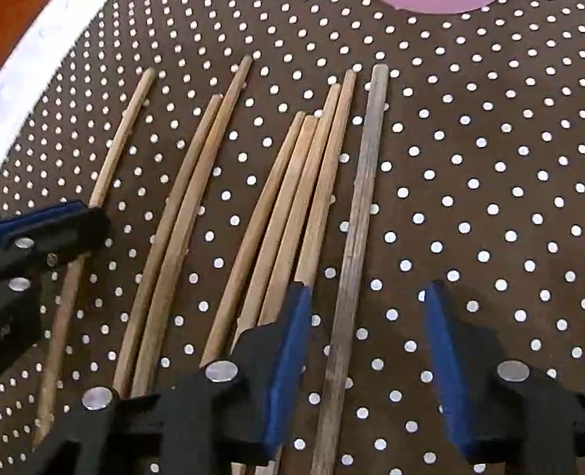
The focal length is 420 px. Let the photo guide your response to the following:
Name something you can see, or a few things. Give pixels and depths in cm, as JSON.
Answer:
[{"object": "grey chopstick", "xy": [359, 203], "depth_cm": 13.9}]

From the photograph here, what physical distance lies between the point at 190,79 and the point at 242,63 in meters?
0.03

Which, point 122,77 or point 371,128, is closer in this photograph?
point 371,128

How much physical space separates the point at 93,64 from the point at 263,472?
21.4 cm

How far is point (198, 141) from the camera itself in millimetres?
165

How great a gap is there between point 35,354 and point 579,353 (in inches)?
8.28

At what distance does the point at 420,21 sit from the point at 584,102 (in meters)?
0.08

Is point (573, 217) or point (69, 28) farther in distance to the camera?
point (69, 28)

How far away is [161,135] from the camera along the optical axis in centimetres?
17.2

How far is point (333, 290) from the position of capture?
0.439 feet

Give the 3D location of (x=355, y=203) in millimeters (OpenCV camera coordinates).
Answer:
(21, -11, 139)

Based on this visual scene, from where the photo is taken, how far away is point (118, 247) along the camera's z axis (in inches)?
6.31

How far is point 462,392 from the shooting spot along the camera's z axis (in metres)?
0.08

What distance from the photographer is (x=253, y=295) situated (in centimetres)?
13.8

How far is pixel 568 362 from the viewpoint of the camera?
106 mm

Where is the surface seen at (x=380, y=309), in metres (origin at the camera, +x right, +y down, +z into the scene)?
(0.027, 0.023, 0.128)

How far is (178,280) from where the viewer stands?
150 mm

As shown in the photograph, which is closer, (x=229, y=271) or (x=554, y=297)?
(x=554, y=297)
